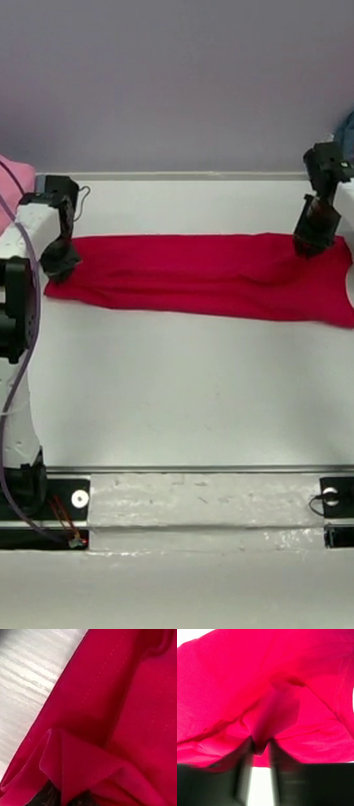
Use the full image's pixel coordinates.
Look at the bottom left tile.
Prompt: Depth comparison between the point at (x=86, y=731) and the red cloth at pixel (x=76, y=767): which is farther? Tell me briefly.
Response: Looks like the point at (x=86, y=731).

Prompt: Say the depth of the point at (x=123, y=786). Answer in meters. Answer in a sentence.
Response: Its depth is about 0.151 m.

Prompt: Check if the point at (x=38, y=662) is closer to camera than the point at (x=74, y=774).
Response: no

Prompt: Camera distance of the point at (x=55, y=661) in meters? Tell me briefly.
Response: Looks like 0.146 m.

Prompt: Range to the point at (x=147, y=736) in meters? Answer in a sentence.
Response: The point at (x=147, y=736) sits about 0.145 m away.

